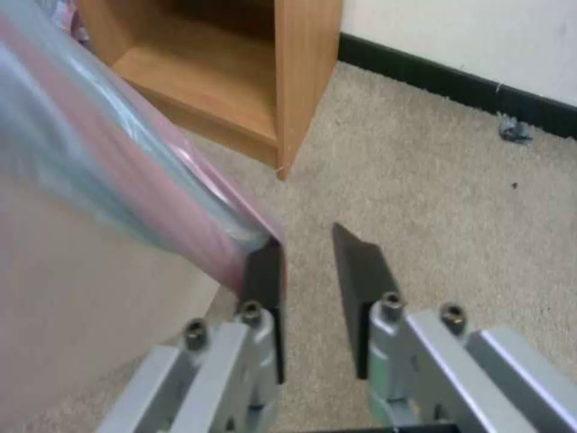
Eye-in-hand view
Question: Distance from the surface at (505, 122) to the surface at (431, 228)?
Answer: Approximately 315 mm.

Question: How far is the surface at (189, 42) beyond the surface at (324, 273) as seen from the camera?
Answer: Approximately 157 mm.

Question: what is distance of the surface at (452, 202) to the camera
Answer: Approximately 540 mm.

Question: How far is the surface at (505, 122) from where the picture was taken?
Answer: Approximately 643 mm.

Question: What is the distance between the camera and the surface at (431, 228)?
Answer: Approximately 515 mm.

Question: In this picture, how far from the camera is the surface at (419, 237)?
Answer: Approximately 507 mm.

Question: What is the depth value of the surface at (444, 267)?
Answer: Approximately 481 mm.

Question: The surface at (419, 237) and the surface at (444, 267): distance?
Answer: Approximately 54 mm.

